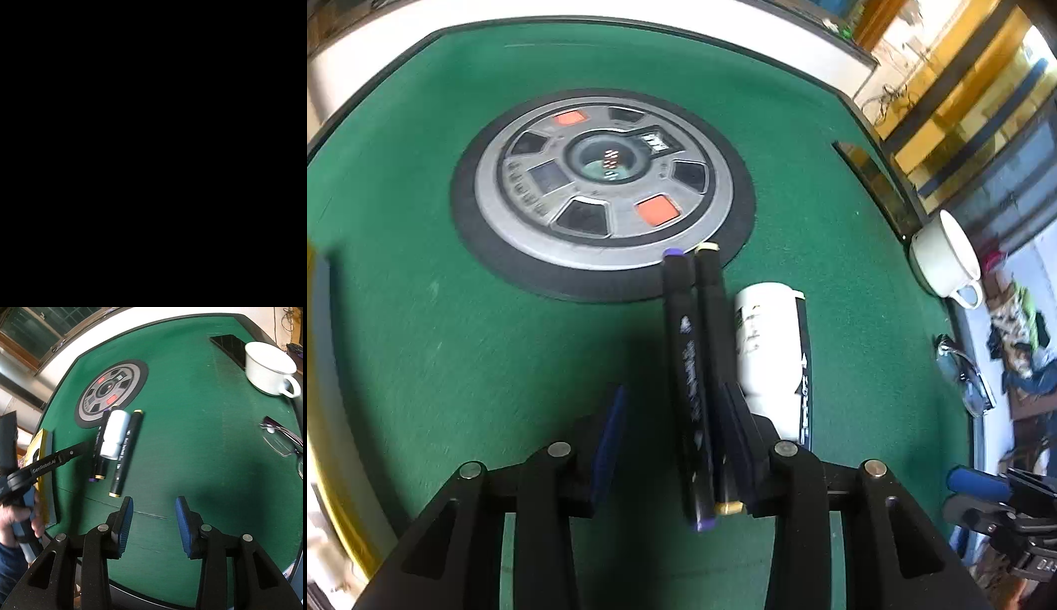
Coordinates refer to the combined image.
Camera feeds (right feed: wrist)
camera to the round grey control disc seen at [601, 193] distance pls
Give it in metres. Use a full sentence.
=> The range from the camera to the round grey control disc seen at [601, 193] is 0.183 metres.
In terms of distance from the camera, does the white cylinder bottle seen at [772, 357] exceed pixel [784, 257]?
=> No
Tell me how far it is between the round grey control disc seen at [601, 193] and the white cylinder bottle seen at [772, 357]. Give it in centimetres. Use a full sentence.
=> The distance separating the round grey control disc seen at [601, 193] and the white cylinder bottle seen at [772, 357] is roughly 14.1 centimetres.
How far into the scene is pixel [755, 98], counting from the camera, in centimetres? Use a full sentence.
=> Pixel [755, 98] sits 31.8 centimetres from the camera.
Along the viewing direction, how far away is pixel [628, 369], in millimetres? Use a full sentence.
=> From the viewpoint of this photo, pixel [628, 369] is 146 millimetres away.
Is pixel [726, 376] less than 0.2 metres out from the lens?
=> Yes
